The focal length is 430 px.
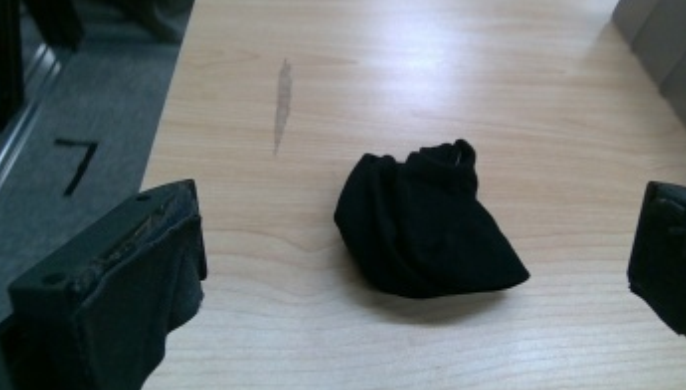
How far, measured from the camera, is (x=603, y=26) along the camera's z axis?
1.298ft

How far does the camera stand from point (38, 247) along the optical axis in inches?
34.74

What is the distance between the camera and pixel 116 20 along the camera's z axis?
4.257ft

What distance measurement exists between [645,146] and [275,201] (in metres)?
0.269

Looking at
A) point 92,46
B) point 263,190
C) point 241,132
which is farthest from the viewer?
point 92,46

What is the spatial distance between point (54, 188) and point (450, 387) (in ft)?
3.388

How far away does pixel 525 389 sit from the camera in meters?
0.194

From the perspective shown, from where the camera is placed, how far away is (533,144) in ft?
0.952

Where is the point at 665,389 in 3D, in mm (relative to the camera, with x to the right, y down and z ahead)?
(156, 94, 199)

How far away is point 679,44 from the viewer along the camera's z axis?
0.320 metres

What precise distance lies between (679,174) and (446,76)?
17.9 cm

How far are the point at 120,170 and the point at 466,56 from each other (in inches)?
35.57

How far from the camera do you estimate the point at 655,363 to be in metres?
0.206

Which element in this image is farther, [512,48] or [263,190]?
[512,48]

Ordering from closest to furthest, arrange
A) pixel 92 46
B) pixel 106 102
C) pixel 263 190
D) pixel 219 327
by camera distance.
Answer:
pixel 219 327
pixel 263 190
pixel 106 102
pixel 92 46

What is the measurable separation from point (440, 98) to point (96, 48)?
4.110ft

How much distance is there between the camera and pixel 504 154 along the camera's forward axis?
0.281 metres

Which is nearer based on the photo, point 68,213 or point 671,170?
point 671,170

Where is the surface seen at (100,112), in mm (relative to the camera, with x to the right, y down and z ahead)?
(-602, -206, 1109)

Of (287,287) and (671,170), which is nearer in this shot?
(287,287)

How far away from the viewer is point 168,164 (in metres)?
0.250

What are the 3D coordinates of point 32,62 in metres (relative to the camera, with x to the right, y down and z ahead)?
(-0.802, -0.344, 1.163)

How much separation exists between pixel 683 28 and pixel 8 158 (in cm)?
122.8
